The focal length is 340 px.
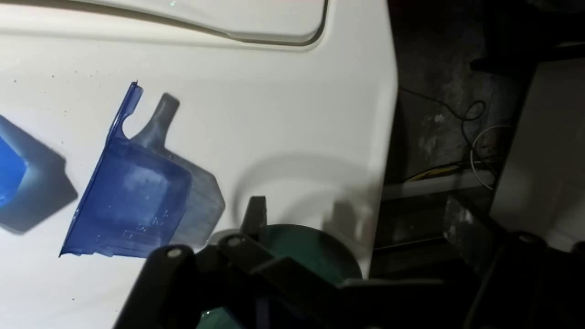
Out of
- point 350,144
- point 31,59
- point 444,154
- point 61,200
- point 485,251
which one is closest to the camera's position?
point 485,251

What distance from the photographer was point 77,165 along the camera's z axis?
27.0cm

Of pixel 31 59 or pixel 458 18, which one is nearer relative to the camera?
pixel 31 59

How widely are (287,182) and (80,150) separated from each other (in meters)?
0.179

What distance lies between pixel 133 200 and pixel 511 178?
1537 millimetres

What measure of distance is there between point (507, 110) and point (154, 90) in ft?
5.600

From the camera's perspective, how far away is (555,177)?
1.240 meters

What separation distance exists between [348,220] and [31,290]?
0.304m

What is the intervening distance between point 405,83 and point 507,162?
22.04 inches

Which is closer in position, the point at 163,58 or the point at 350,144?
the point at 163,58

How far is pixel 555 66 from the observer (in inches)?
49.03

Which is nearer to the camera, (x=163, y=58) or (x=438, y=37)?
(x=163, y=58)

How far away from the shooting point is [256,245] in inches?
4.46

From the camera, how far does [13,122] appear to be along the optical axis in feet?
0.810

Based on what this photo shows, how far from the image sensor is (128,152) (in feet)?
0.907

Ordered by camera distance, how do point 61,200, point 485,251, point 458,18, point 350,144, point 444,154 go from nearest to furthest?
point 485,251 → point 61,200 → point 350,144 → point 458,18 → point 444,154

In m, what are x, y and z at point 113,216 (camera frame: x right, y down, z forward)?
(-0.142, 0.040, 0.264)

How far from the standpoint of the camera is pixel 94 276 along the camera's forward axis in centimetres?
30.7

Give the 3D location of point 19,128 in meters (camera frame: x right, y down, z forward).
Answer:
(-0.204, -0.028, 0.250)

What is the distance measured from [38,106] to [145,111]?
7.2cm

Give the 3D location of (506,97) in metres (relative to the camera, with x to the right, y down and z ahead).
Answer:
(0.962, -0.316, 1.527)

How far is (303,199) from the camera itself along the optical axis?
0.347 m

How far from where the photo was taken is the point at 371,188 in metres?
0.367
